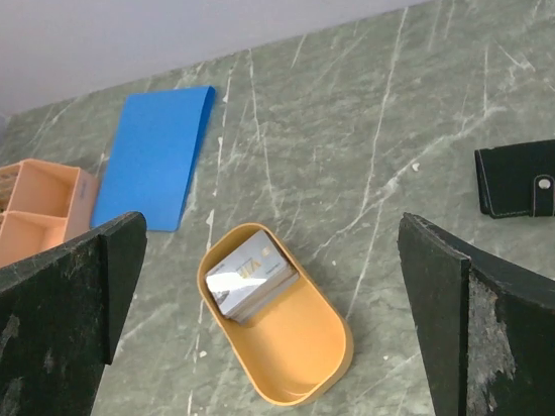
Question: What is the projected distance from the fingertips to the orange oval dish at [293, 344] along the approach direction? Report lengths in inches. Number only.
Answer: 2.8

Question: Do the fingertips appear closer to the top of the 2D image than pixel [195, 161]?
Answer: no

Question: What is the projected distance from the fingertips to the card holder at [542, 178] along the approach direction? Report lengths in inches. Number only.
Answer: 7.2

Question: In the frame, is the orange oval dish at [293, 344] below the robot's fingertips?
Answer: yes

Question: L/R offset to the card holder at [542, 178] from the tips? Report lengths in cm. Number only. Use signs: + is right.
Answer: 24.9

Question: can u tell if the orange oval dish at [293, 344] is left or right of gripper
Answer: right

